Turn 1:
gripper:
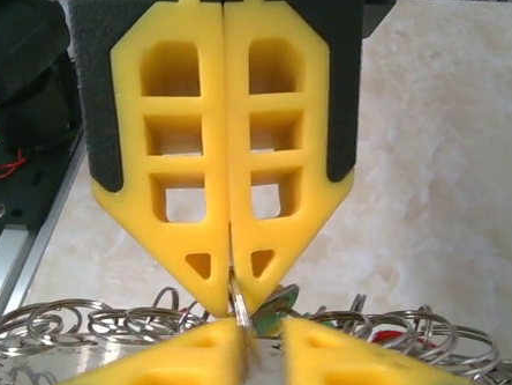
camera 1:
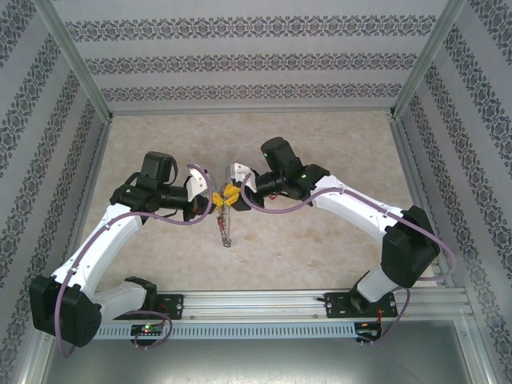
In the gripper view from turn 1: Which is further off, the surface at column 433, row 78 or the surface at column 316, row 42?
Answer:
Farther: the surface at column 433, row 78
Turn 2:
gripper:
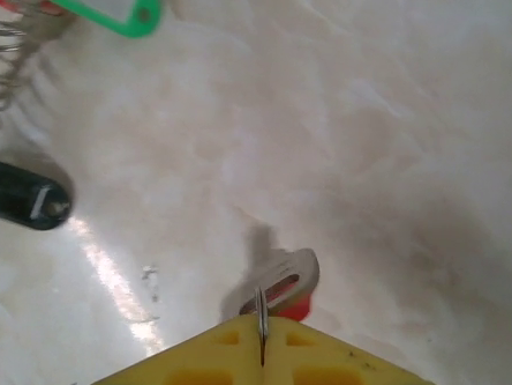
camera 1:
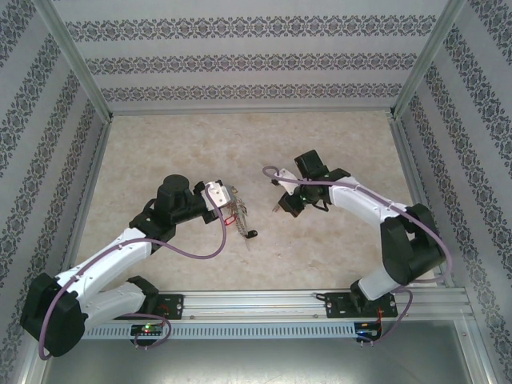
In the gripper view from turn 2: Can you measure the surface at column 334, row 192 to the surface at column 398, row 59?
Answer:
Looks like 2.2 inches.
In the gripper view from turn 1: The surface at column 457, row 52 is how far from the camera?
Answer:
About 18.8 inches.
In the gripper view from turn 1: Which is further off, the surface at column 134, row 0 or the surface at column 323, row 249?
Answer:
The surface at column 323, row 249 is deeper.
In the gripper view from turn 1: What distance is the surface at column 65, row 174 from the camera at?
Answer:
Around 15.6 inches.
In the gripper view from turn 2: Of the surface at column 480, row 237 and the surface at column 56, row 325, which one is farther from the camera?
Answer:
I think the surface at column 56, row 325.
